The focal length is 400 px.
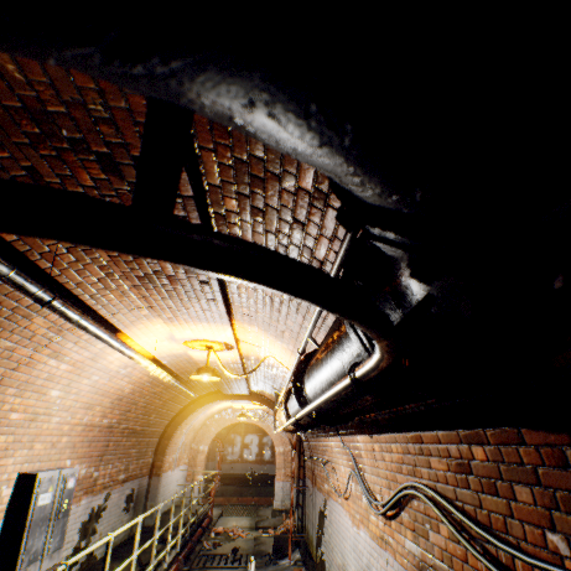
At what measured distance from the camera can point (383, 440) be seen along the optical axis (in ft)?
12.6

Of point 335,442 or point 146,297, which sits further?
point 335,442

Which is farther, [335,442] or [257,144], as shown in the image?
[335,442]

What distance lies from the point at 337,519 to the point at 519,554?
18.4ft

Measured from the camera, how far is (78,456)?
6977 millimetres

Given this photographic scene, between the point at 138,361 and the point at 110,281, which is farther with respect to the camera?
the point at 138,361

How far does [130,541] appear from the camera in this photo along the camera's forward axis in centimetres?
954

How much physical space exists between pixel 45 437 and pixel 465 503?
225 inches

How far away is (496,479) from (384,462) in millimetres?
2112

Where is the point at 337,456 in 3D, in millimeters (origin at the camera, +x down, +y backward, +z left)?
(2931, -6511, -907)

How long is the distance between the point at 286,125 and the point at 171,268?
3.31 metres

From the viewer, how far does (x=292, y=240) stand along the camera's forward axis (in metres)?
2.70

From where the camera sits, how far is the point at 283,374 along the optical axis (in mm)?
7262

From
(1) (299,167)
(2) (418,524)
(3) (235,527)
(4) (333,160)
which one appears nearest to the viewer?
(4) (333,160)

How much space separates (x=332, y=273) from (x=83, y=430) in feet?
22.2

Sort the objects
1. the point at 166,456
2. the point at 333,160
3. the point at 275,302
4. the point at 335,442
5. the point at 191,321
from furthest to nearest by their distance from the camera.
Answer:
the point at 166,456 → the point at 335,442 → the point at 191,321 → the point at 275,302 → the point at 333,160

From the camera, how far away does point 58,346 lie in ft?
15.6

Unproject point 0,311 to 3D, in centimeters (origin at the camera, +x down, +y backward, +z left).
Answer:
(24, -369, 244)

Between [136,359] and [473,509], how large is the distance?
417 cm

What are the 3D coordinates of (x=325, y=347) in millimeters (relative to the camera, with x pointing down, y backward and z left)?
(297, -1847, -195)

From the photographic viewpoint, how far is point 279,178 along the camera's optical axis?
86.0 inches

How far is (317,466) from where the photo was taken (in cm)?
907

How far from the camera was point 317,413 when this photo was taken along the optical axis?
285cm
